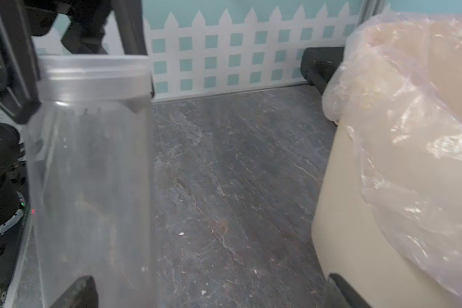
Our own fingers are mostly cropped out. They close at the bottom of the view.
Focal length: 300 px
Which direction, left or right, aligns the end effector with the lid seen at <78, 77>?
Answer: left
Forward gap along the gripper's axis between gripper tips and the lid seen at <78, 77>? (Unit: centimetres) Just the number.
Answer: 4.8
